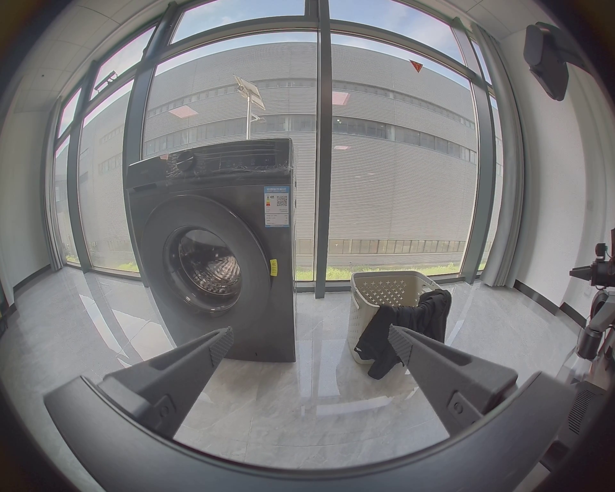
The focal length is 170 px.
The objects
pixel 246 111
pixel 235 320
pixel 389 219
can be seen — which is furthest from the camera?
pixel 389 219

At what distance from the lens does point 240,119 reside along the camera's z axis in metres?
0.859

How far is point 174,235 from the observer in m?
0.431

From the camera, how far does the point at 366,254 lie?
46.52 inches

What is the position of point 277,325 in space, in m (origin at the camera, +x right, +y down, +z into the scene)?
(-0.103, 0.277, 0.546)

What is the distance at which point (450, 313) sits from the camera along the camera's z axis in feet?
2.800

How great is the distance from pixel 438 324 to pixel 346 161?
98.8cm

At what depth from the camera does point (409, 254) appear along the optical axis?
119.9cm

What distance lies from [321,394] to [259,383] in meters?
0.242

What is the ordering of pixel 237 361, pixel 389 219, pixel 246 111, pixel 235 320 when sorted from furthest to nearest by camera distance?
pixel 389 219
pixel 246 111
pixel 237 361
pixel 235 320

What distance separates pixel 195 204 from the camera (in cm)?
37.7

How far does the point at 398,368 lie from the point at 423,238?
3.249 ft

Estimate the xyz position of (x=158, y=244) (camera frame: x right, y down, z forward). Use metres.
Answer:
(-0.471, -0.004, 0.420)

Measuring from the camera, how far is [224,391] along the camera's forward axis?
18.55 inches

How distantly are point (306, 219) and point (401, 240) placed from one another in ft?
2.401

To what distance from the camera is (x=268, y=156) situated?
1.246 ft

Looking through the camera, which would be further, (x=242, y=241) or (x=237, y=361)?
(x=237, y=361)

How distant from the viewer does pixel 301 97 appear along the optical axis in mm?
825

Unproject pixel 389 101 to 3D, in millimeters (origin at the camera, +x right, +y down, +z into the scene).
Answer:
(561, -977, 827)

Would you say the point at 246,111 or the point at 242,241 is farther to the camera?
the point at 246,111

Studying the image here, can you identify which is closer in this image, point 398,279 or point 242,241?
point 242,241

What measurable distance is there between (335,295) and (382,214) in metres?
0.659

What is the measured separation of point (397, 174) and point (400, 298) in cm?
80.5
